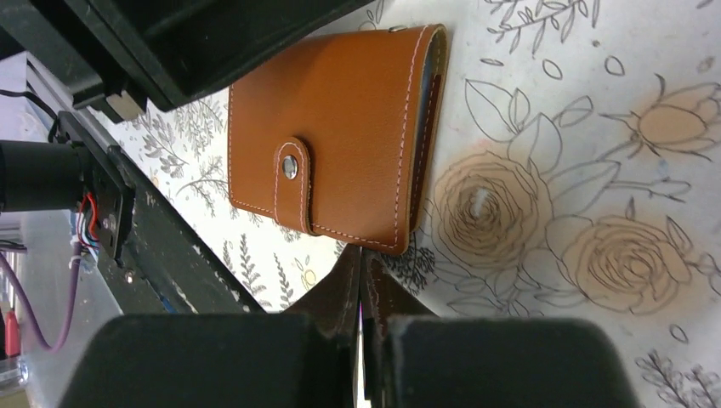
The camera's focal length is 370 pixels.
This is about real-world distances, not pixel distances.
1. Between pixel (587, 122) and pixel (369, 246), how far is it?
roughly 3.1in
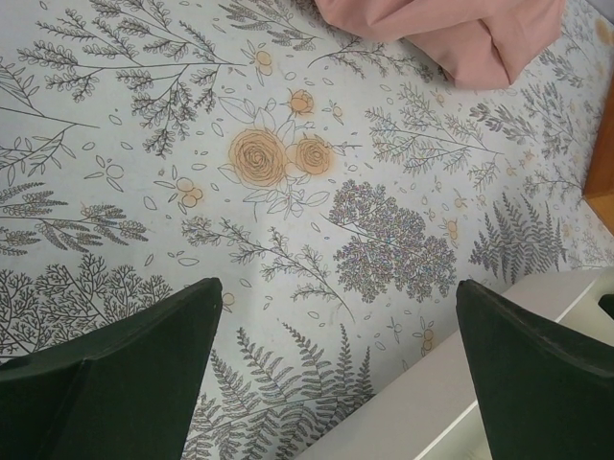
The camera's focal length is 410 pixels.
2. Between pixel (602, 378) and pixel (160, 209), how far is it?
roughly 8.8in
